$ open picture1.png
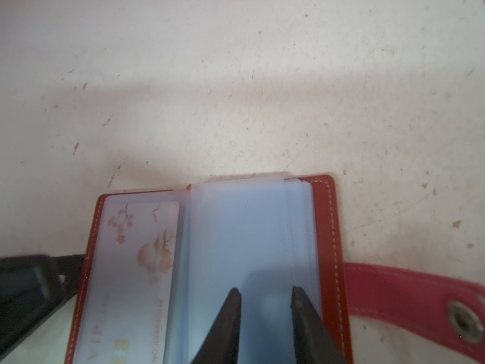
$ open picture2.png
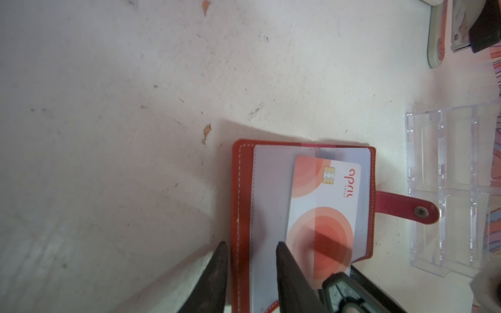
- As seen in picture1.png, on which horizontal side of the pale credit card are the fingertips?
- right
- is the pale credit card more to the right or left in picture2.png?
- right
